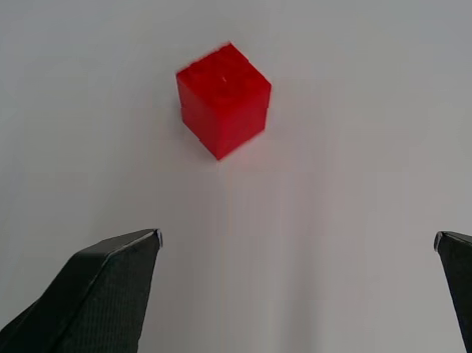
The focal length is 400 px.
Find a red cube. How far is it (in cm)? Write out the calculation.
Pixel: (222, 98)
Edges: (198, 60), (251, 138)
Apparent size = √((251 - 198)² + (138 - 60)²) = 94 px
True size ≈ 4.8 cm
Depth = focal length × true size / apparent size = 400 × 4.8 / 94 = 20.4 cm
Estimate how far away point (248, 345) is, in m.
0.192
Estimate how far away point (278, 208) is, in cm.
22.4
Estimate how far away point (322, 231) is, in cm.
22.2
